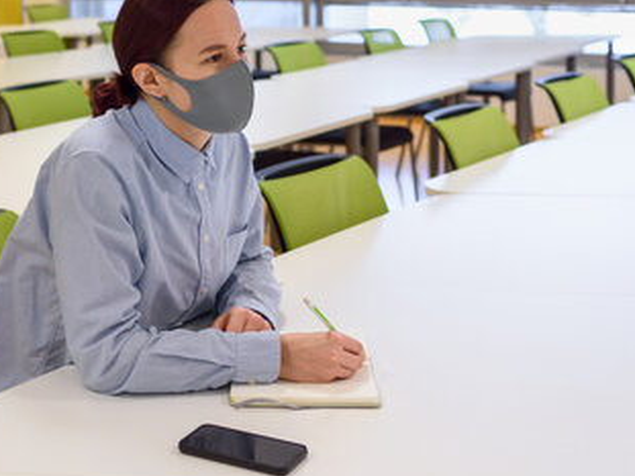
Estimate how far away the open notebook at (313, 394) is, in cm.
179.4
